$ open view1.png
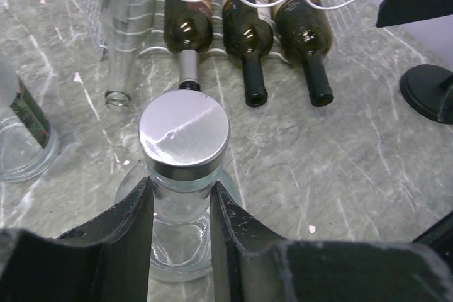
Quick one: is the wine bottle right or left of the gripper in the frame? right
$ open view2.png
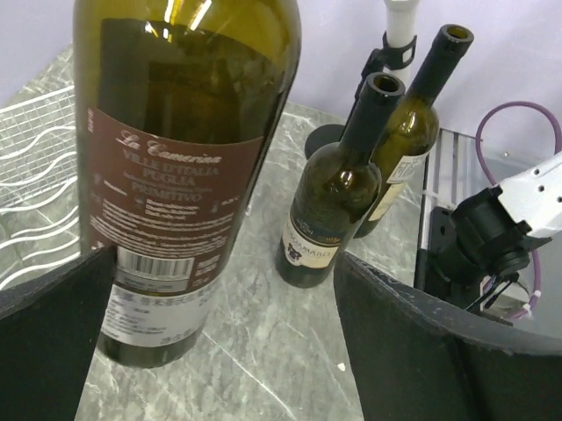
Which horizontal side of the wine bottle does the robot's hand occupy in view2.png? left
